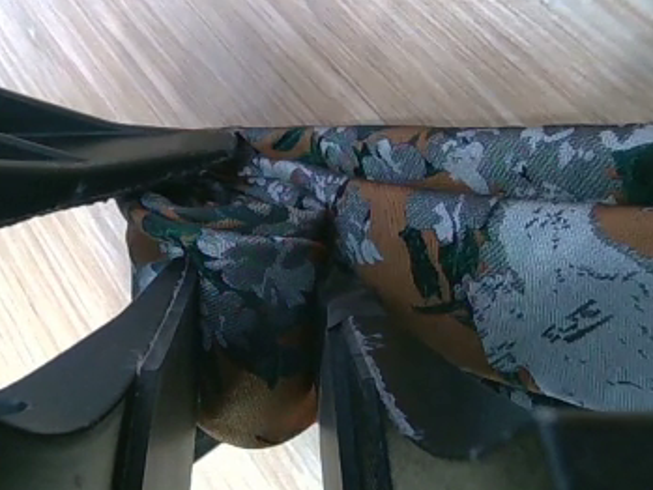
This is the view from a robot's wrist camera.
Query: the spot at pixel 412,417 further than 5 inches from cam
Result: no
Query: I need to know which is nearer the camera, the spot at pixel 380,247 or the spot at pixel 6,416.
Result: the spot at pixel 6,416
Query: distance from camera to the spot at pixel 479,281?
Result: roughly 4.4 inches
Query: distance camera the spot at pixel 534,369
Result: roughly 4.3 inches
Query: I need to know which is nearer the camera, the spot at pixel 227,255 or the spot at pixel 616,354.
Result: the spot at pixel 616,354
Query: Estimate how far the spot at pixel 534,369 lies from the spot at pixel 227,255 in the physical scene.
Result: roughly 2.0 inches
